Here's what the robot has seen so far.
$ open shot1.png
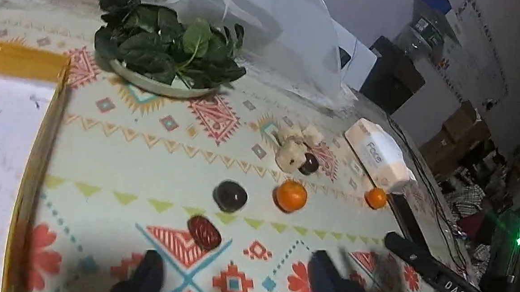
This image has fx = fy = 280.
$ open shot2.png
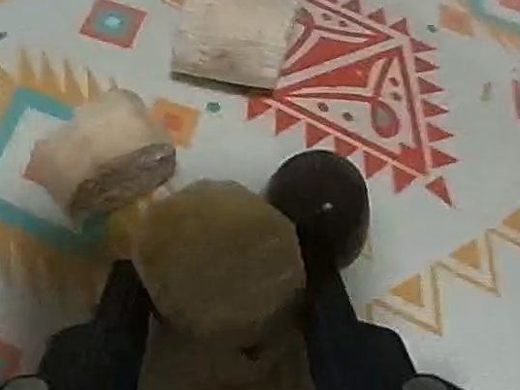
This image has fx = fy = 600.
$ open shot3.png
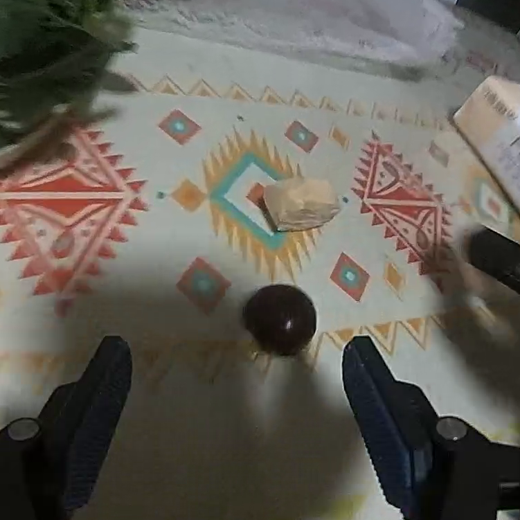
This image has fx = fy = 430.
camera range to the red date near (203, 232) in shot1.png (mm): 208
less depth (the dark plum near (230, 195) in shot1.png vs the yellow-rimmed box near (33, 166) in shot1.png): yellow-rimmed box
